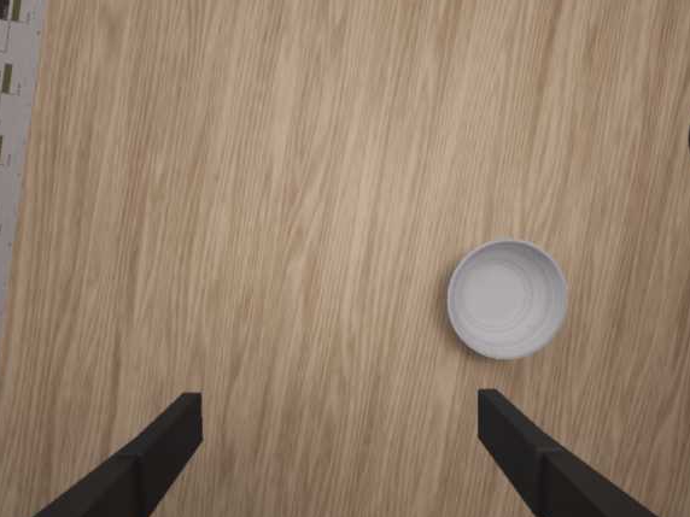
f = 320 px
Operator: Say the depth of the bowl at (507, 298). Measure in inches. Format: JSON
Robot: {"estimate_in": 13.1}
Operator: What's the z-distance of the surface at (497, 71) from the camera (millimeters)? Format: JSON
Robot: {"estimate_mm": 329}
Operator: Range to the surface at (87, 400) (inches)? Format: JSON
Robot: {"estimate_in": 12.8}
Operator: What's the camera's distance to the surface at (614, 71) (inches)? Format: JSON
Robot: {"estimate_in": 13.1}
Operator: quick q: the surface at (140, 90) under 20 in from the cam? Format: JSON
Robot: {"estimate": true}
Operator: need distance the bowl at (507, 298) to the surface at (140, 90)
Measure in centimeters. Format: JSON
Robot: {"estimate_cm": 42.4}
